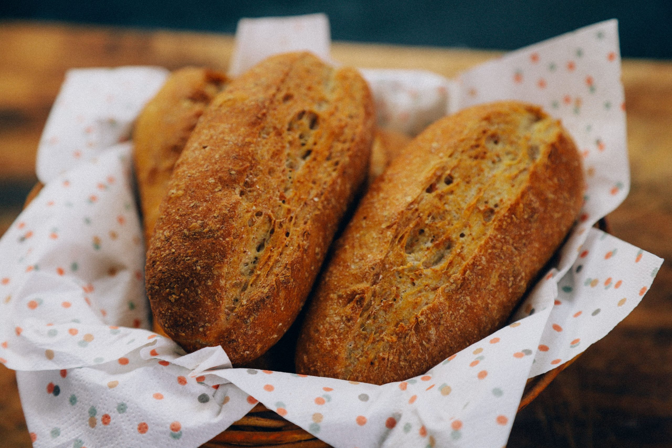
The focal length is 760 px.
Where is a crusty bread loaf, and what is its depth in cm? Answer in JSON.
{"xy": [258, 203], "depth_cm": 37.0}
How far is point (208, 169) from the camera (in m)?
0.37
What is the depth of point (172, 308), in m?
0.35
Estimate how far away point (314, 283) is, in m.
0.39
